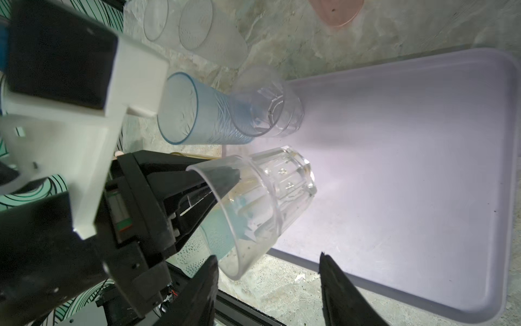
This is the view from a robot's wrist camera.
**Question:** If the gripper shifted slightly right, as seen from its camera, would its distance to the frosted tumbler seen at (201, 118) become larger or smaller?
**Answer:** Larger

**Question:** Measuring the frosted tumbler's sideways offset from the gripper along the camera's right-to-left axis, is it negative or positive?
**Answer:** Positive

**Question:** After a vertical flip (top swapped with bottom), which half of the image would the part of the lilac tray seen at (406, 137) be in, left or right?
**Answer:** Right

